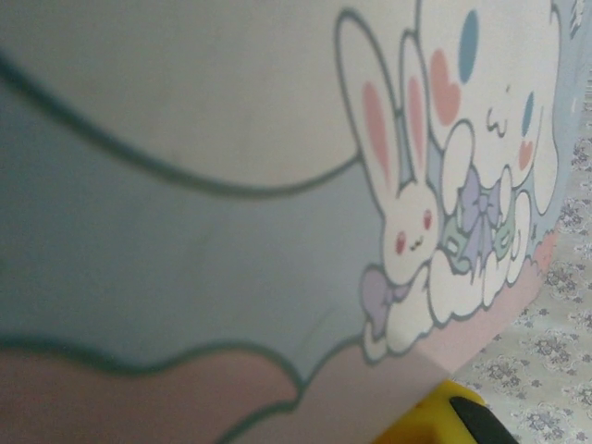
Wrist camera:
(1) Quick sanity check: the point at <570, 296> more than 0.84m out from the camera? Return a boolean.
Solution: False
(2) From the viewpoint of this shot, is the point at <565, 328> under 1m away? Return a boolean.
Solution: True
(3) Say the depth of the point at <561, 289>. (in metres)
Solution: Relative to the camera, the point at <561, 289> sits at a depth of 0.602m.
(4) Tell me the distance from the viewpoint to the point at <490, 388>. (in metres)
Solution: From the viewpoint of this photo, the point at <490, 388> is 0.598m away.
